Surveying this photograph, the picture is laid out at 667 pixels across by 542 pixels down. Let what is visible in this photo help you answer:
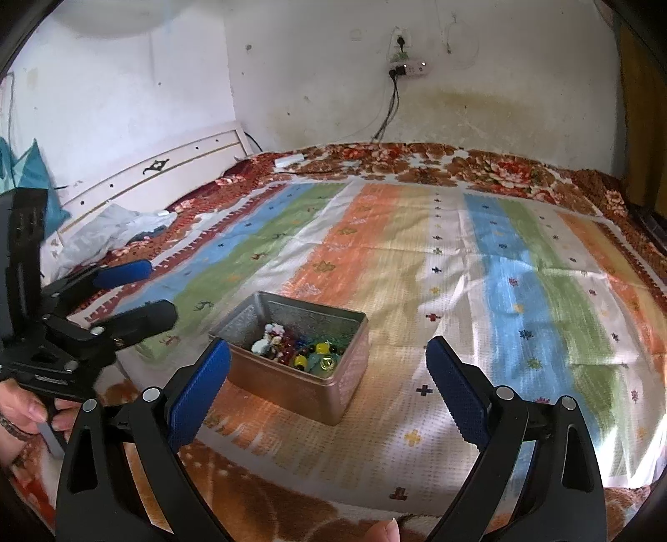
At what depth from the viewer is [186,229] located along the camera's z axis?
2.287 feet

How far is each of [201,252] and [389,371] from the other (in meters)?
0.498

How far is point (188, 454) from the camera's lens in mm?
171

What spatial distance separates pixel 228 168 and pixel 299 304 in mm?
1204

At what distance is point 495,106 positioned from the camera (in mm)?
761

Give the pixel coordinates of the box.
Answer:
(291, 355)

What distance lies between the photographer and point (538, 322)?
275 mm

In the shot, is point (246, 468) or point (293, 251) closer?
point (246, 468)

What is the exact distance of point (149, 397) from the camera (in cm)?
6.2

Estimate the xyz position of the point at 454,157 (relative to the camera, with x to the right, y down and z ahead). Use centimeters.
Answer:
(50.4, -47.8, 89.9)

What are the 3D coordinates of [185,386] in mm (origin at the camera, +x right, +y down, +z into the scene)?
(-51, 39, 72)

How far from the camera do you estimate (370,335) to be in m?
0.307

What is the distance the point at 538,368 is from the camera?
0.702 feet

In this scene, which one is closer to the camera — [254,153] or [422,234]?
[422,234]

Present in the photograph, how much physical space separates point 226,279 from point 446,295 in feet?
1.212

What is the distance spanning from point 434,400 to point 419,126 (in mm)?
1127

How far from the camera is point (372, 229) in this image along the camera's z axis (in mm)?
547

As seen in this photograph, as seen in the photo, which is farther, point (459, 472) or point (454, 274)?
point (454, 274)
